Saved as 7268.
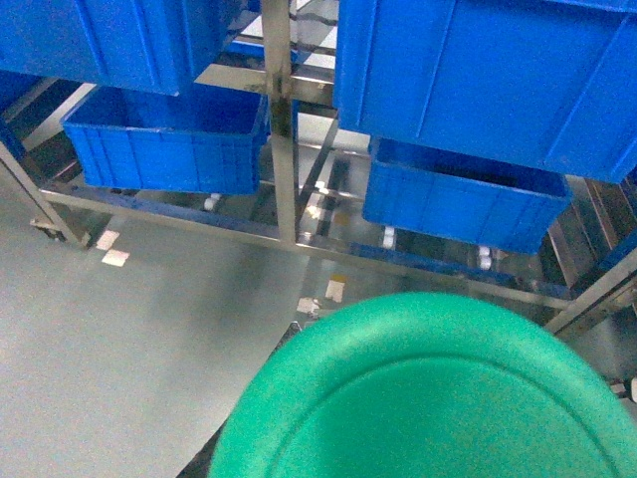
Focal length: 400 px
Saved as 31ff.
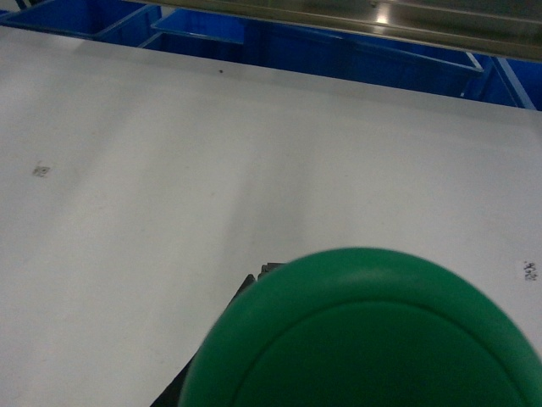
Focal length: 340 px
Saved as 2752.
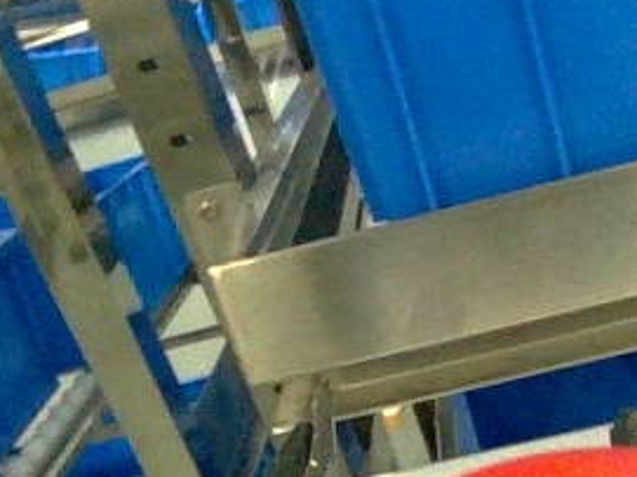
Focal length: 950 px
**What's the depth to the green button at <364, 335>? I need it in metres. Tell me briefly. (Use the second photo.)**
The green button at <364, 335> sits 0.062 metres from the camera.

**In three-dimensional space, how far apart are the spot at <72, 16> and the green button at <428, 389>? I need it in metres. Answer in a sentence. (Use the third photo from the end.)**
Going straight from the spot at <72, 16> to the green button at <428, 389> covers 0.524 metres.

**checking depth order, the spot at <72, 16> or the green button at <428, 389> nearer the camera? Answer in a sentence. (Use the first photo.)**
Between the green button at <428, 389> and the spot at <72, 16>, the nearer to the camera turns out to be the green button at <428, 389>.

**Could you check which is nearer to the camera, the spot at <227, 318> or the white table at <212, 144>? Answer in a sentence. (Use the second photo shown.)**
Comparing the spot at <227, 318> with the white table at <212, 144>, the nearer to the camera is the spot at <227, 318>.

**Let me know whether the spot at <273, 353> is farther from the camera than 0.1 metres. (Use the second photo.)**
Nope

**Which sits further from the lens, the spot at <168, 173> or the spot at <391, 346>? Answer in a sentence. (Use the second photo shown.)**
Measured from the camera, the farther of the spot at <391, 346> and the spot at <168, 173> is the spot at <168, 173>.

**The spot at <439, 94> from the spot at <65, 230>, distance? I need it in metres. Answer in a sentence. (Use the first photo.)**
The real-world distance between the spot at <439, 94> and the spot at <65, 230> is approximately 1.090 metres.

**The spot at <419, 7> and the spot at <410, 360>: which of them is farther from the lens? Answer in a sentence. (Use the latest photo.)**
Depth comparison of the spot at <419, 7> and the spot at <410, 360>: the farther is the spot at <410, 360>.

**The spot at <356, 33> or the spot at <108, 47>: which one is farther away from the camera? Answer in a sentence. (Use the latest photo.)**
Given the spot at <356, 33> and the spot at <108, 47>, the farther one from the lens is the spot at <108, 47>.

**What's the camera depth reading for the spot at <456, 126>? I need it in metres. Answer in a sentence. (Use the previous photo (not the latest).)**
The z-distance from the camera to the spot at <456, 126> is 0.398 metres.

